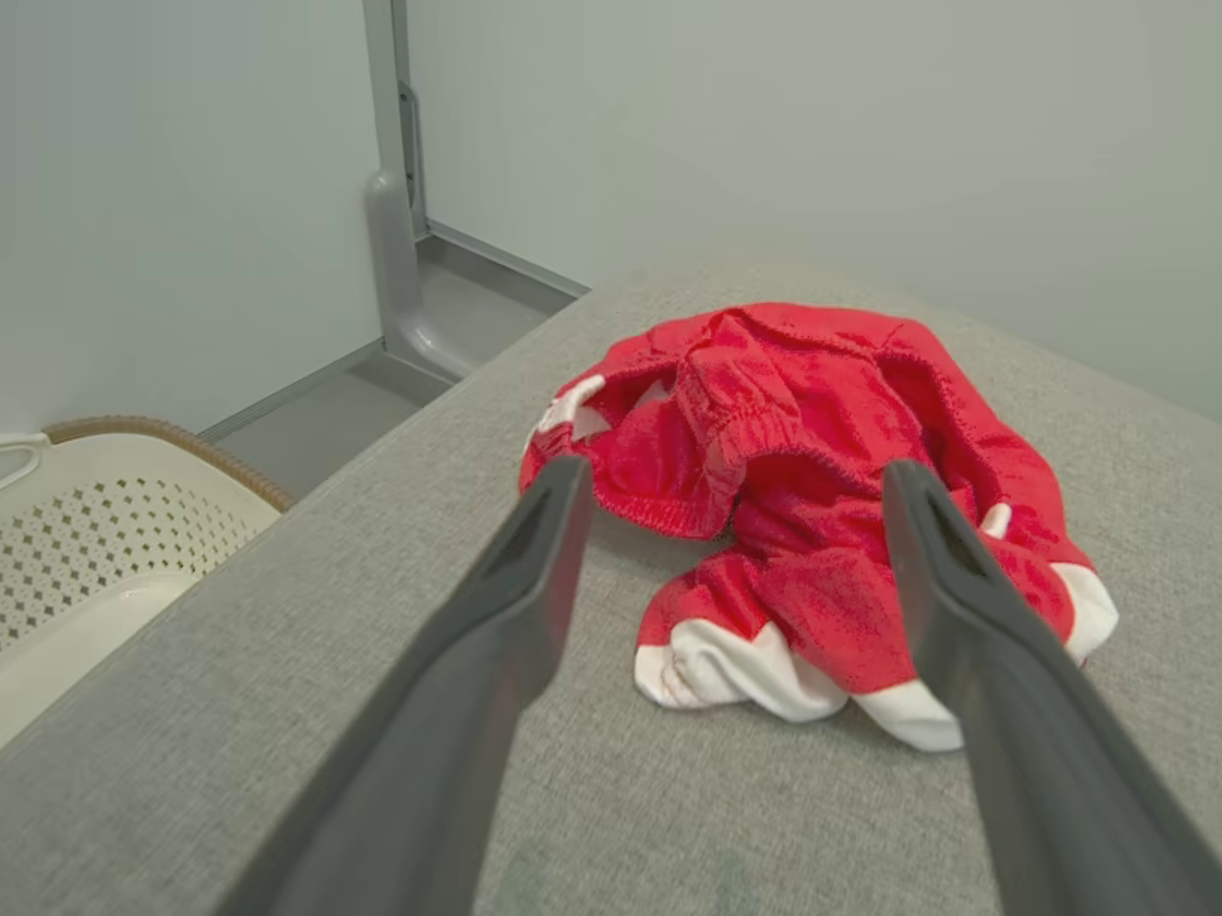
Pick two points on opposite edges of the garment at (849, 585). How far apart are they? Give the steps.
Physical span ≈ 15.3 cm
Endpoints: (689, 316), (948, 752)
Span in the image = √((948 − 689)² + (752 − 316)²) = 507 px
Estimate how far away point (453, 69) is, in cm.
79.9
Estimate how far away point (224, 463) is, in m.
0.498
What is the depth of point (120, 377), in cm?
50.5
